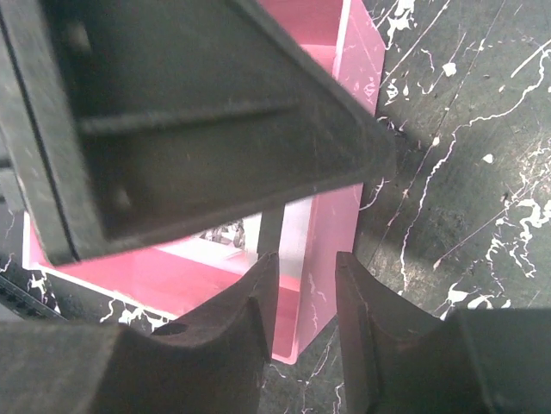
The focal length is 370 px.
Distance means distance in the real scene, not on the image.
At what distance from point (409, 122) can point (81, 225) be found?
0.17 m

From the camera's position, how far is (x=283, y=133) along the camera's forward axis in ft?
0.30

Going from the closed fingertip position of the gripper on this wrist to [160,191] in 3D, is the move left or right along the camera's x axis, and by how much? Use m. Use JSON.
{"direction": "left", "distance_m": 0.037}

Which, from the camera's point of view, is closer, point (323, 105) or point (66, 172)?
point (66, 172)

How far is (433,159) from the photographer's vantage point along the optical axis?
18.9 centimetres

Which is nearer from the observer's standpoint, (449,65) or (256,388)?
(256,388)

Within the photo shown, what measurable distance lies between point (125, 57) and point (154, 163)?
0.070 feet

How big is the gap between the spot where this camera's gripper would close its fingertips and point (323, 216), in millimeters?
19

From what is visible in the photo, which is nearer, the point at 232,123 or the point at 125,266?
the point at 232,123

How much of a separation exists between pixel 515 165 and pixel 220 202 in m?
0.15

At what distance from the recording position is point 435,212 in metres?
0.19

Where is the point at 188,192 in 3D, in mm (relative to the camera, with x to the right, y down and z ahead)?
(-19, -3, 85)

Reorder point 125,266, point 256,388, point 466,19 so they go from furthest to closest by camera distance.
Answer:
point 125,266, point 466,19, point 256,388

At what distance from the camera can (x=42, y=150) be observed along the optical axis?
0.216 feet

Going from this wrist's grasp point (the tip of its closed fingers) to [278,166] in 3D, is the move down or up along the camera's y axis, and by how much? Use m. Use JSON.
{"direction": "up", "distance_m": 0.031}

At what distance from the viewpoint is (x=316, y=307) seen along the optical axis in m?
0.17

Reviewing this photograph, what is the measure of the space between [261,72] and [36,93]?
4.3cm

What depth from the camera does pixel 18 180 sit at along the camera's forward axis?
6.6 centimetres

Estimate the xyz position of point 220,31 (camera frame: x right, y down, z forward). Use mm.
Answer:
(-12, -38, 82)

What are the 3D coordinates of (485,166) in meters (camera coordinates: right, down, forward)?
(0.105, -0.020, 0.177)

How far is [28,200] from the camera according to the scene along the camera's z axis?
6.7cm

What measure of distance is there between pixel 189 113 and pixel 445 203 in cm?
15.4

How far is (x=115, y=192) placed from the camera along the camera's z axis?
7.7 cm

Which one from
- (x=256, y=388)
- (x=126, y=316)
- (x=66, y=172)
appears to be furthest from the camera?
(x=126, y=316)

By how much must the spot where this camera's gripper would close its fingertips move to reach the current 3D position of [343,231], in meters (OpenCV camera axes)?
(0.022, -0.008, 0.039)

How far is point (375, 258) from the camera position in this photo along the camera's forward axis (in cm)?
21.1

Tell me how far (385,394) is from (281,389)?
21.9cm
